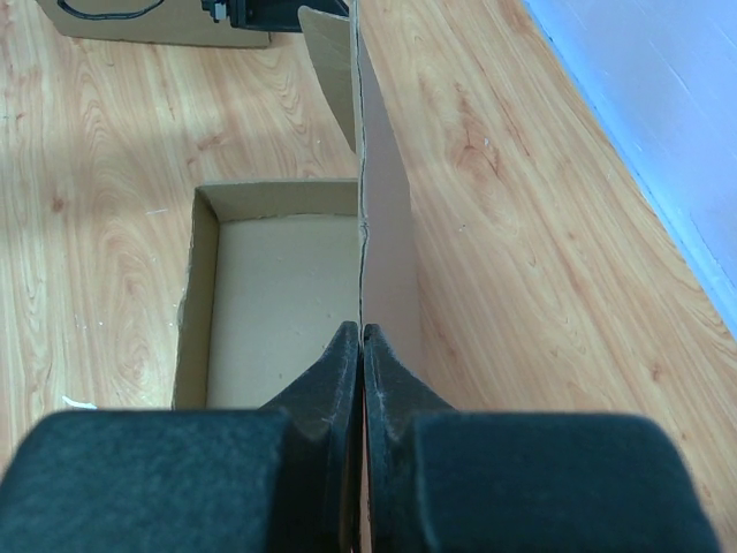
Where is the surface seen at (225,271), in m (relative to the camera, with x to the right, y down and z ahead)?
(-0.138, -0.002, 0.439)

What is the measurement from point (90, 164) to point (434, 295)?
39.3cm

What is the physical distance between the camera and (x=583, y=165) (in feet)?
1.599

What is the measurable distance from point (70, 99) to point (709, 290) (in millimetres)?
717

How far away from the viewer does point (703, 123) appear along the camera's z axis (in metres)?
0.410

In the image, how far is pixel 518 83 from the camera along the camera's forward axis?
20.64 inches

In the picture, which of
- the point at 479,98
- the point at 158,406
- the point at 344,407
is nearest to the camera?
the point at 344,407

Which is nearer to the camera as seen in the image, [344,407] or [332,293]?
[344,407]

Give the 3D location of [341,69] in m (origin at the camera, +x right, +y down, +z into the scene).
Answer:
(-0.014, -0.122, 0.266)

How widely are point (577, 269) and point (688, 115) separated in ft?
0.575

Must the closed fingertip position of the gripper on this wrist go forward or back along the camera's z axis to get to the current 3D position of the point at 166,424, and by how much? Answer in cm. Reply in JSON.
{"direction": "back", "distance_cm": 11.6}

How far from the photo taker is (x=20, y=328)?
418mm

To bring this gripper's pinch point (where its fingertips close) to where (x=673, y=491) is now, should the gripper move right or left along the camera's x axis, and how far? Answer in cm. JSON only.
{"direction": "right", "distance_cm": 2.7}

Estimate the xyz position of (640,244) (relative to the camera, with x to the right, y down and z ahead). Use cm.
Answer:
(28.3, -3.0, 45.6)

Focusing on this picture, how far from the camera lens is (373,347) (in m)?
0.119

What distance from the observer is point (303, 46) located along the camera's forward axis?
1.773 feet

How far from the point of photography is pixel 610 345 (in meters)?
0.420

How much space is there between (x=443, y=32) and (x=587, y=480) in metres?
0.611

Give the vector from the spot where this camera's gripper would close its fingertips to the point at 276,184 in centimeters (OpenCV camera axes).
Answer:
(-7.5, -10.2, 26.4)

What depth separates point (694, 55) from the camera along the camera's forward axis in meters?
0.397

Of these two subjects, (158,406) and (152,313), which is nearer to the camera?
(158,406)

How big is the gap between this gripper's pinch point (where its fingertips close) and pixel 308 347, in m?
0.272

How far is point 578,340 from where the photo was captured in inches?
16.59

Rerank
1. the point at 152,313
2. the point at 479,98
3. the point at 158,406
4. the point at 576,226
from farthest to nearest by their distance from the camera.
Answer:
the point at 479,98 > the point at 576,226 > the point at 152,313 > the point at 158,406

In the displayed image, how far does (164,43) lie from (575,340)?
57.2 centimetres

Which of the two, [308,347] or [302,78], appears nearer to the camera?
[308,347]

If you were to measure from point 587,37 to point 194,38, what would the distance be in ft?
1.507
